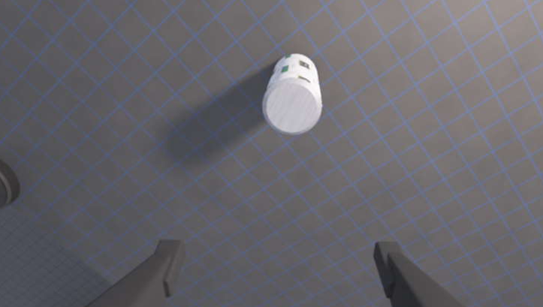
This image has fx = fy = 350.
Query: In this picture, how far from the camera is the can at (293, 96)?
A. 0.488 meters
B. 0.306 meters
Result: B
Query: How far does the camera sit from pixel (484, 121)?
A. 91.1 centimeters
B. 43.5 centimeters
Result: B
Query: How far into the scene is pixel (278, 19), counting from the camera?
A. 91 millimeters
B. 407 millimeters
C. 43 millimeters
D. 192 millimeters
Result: B
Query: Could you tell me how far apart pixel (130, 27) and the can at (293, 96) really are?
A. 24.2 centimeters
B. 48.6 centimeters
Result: A
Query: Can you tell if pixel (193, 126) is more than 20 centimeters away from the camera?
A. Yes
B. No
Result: A
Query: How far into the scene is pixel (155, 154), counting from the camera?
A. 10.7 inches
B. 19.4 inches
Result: B
